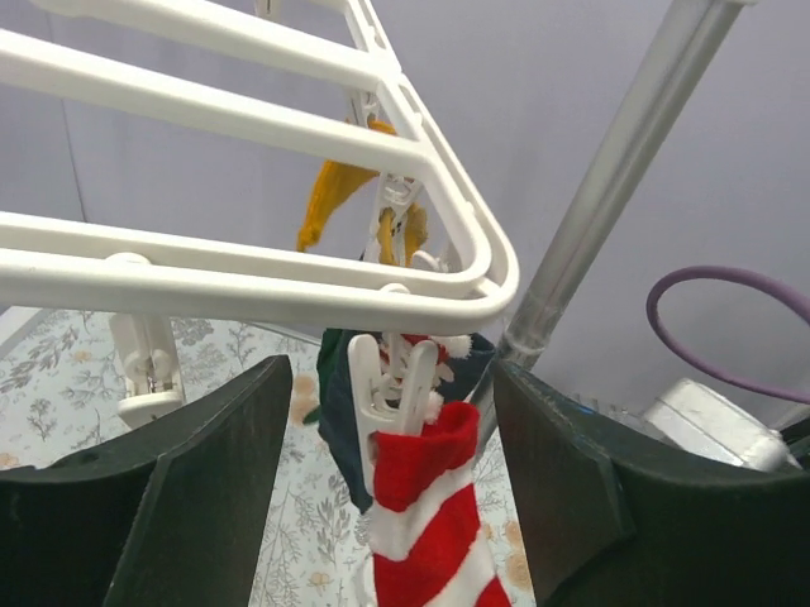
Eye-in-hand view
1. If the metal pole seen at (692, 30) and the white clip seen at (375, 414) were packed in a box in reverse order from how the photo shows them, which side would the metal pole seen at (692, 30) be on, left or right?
left
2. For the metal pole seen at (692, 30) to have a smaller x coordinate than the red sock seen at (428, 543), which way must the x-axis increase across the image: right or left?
left
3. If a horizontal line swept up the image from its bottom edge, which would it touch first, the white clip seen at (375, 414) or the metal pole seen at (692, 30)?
the white clip
